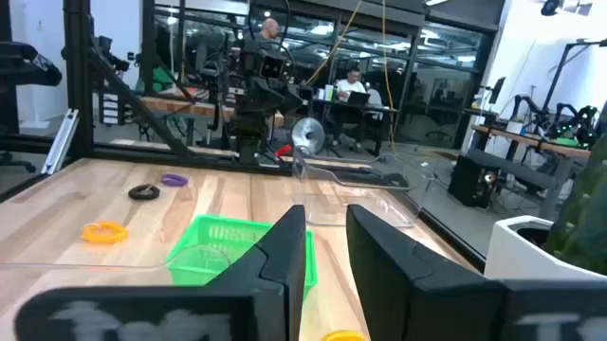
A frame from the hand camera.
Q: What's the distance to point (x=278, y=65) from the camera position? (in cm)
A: Looks like 58.5 cm.
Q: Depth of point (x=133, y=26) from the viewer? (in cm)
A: 320.6 cm from the camera.
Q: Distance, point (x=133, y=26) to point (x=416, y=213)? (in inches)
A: The distance is about 143.2 in.
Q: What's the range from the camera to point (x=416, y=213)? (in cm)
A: Around 61.0 cm.
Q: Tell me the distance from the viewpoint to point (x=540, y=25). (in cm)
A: About 383.2 cm from the camera.
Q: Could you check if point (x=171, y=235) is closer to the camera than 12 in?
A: No.
